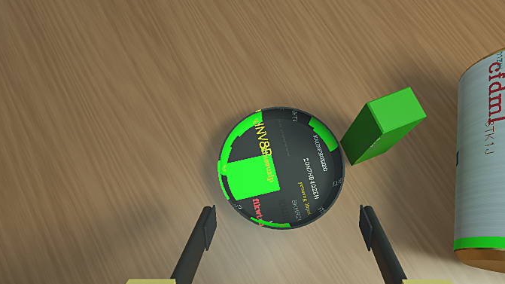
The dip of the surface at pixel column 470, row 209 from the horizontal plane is 84 deg.
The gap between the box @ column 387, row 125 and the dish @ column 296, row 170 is 0.5 cm.
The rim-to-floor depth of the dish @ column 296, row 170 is 0.9 cm.
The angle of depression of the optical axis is 71 deg.
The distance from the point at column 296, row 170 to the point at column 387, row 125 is 6.7 cm.
